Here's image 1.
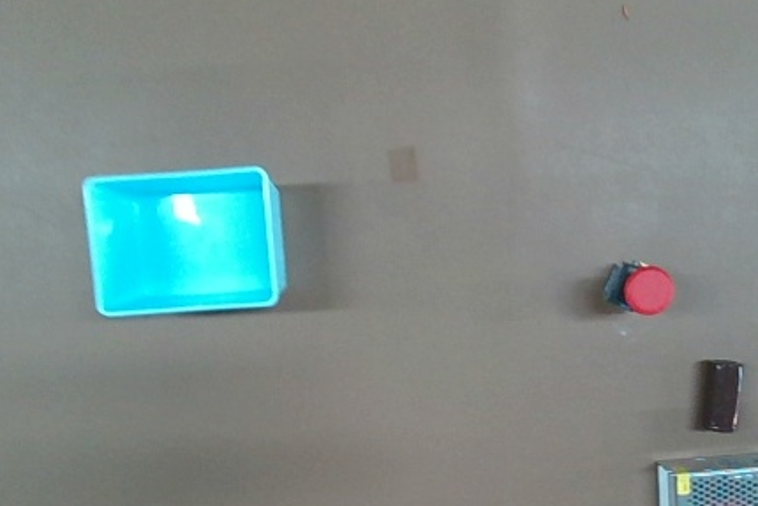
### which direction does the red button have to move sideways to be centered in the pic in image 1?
Left

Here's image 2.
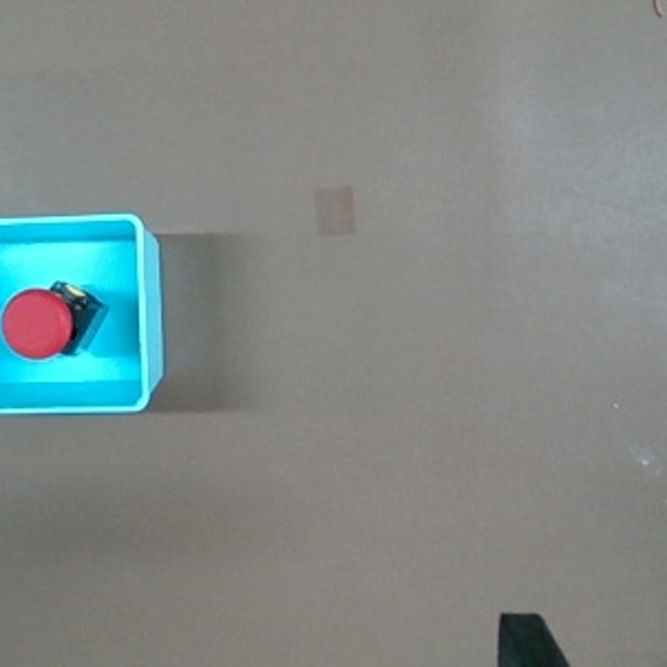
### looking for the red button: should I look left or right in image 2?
Left

